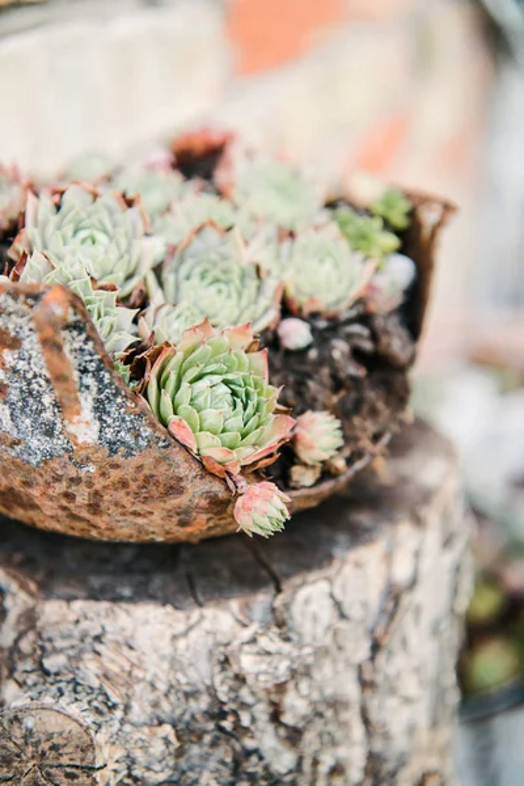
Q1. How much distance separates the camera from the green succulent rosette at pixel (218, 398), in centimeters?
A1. about 51.3cm

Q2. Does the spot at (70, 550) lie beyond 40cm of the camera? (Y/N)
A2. Y

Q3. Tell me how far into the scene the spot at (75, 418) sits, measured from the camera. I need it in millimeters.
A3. about 497mm

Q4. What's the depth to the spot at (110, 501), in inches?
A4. about 20.3in

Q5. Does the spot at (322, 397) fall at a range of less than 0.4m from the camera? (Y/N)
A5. N

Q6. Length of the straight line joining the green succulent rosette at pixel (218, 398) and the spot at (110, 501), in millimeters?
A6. about 60mm

